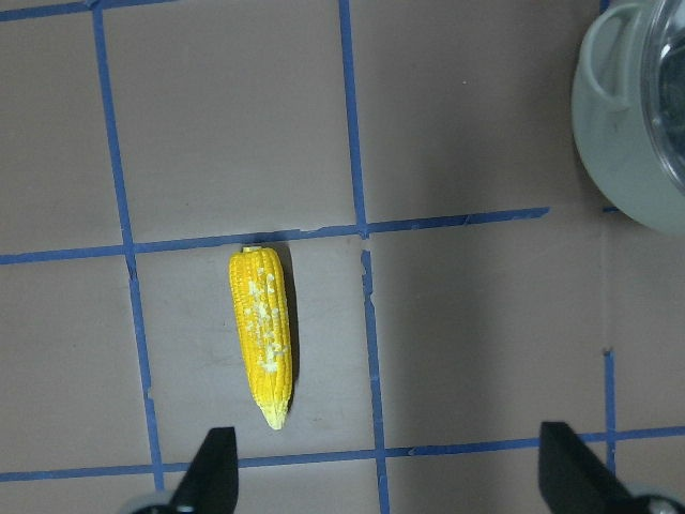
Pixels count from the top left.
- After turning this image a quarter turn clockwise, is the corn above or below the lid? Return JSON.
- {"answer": "above"}
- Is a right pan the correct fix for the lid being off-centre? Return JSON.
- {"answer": "yes"}
